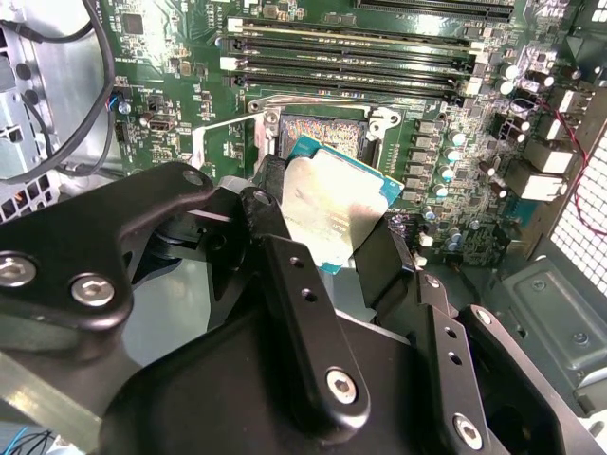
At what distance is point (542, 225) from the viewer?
10.44 inches

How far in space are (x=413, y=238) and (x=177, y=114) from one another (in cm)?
19.9

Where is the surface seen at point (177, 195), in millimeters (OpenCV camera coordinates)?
(-32, -8, 97)

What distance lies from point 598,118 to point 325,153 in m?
0.197

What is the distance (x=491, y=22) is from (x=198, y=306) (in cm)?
25.7

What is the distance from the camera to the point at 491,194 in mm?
283

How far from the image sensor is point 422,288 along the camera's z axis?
0.371 ft

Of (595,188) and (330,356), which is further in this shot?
(595,188)

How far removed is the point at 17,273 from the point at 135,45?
21.7 centimetres

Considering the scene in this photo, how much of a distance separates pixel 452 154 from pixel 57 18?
271mm

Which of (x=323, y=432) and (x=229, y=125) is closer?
(x=323, y=432)

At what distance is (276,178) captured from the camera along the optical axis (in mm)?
136

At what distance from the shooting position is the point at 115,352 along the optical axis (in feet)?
0.209

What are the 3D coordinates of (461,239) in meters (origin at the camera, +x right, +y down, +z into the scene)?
(0.129, 0.011, 0.302)

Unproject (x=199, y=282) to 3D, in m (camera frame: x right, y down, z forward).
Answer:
(-0.076, 0.042, 0.277)

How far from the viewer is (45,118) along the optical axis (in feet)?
0.872

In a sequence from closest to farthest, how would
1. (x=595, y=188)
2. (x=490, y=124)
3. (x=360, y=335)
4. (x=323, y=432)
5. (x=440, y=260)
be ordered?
1. (x=323, y=432)
2. (x=360, y=335)
3. (x=595, y=188)
4. (x=490, y=124)
5. (x=440, y=260)

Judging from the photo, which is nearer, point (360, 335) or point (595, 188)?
point (360, 335)

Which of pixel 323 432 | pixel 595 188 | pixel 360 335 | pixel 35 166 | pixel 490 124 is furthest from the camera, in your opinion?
pixel 490 124

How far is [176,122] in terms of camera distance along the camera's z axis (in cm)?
25.6

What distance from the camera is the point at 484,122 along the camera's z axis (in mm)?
253

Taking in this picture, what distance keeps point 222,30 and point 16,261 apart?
0.675 ft

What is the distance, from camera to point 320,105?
24.7 centimetres
